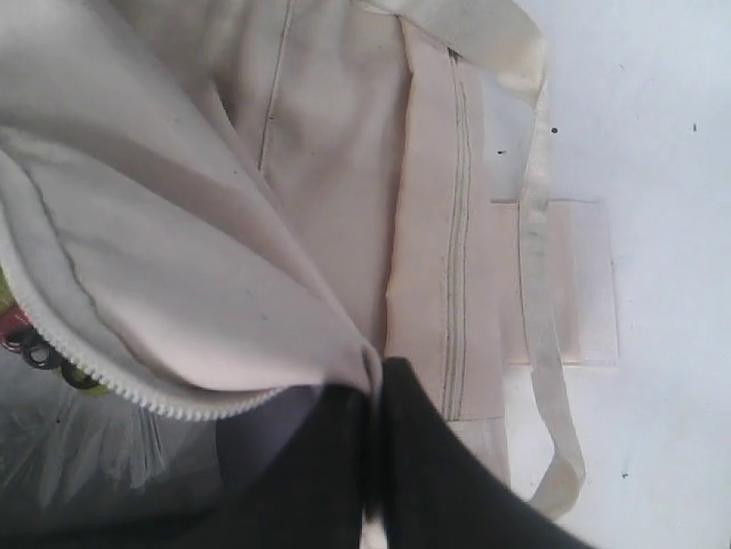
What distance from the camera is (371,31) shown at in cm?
29.9

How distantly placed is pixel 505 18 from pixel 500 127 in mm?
76

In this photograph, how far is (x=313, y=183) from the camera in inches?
10.92

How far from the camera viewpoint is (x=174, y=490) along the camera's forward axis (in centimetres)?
25.2

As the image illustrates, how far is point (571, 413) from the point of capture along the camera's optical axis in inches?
13.34

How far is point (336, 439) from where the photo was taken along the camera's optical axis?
8.4 cm

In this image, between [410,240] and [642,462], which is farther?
[642,462]

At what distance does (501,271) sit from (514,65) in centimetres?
12.2

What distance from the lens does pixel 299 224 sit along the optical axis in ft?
0.894

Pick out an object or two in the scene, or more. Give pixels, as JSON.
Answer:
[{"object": "zipper teeth", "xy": [173, 403]}]

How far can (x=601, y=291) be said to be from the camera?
1.174 feet

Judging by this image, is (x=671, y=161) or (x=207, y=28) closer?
(x=207, y=28)

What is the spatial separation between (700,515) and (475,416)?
0.609 ft

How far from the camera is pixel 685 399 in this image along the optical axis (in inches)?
13.88

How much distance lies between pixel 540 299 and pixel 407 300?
0.384 feet

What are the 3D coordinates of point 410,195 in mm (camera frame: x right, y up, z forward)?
(23, 27, 281)

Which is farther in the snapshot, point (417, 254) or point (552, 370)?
point (552, 370)

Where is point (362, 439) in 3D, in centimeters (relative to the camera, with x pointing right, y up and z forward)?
(0.0, -3.2, 9.5)
